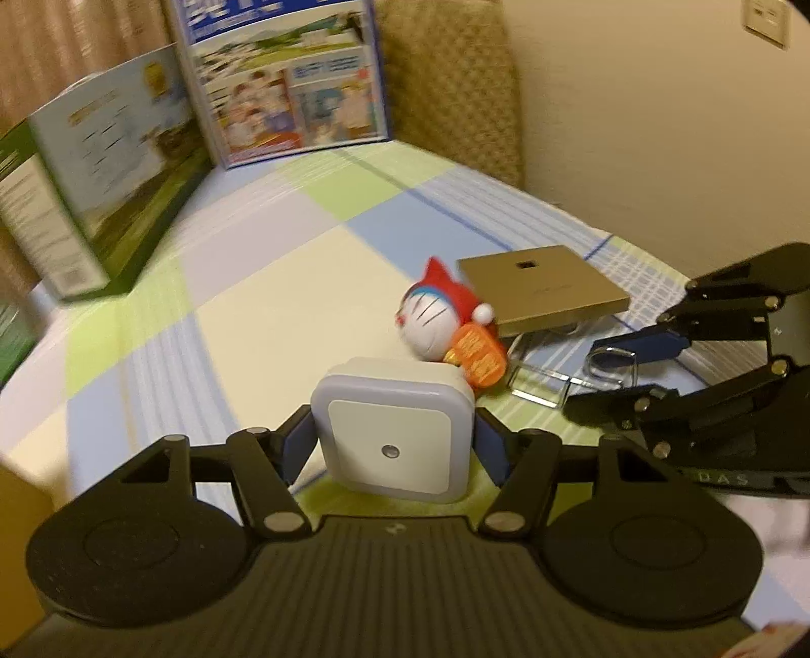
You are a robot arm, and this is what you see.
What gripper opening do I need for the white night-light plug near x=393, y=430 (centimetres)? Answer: 6.0 centimetres
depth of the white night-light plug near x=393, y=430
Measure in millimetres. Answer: 134 millimetres
